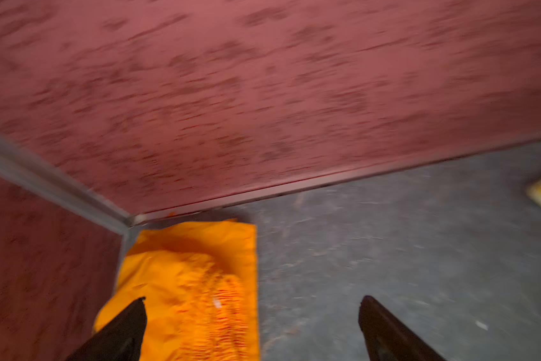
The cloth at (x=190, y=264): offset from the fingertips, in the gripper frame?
Left: 0.099m; down: 0.175m; forward: 0.200m
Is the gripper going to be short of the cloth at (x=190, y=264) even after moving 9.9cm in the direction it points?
Yes
